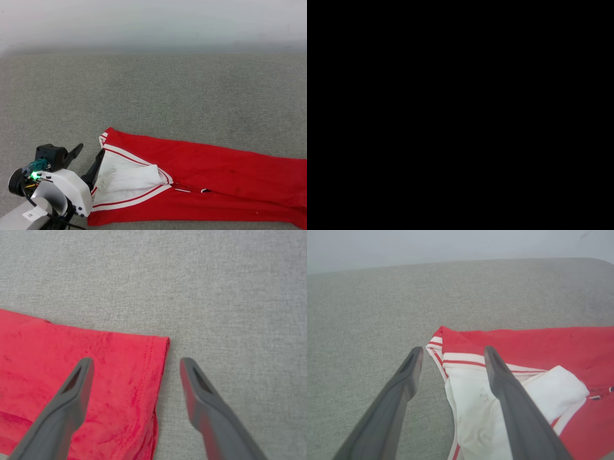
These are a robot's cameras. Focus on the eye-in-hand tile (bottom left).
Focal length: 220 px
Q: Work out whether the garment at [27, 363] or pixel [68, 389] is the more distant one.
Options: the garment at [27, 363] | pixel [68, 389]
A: the garment at [27, 363]
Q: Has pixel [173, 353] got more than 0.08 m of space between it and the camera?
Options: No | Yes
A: Yes
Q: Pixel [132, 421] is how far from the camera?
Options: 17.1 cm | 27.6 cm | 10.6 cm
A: 17.1 cm
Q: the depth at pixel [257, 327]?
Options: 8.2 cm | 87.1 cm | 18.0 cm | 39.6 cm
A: 18.0 cm
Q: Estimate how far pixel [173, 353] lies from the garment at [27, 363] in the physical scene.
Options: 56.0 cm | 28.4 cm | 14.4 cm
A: 14.4 cm
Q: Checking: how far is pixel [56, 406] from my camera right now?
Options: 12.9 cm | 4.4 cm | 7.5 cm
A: 7.5 cm
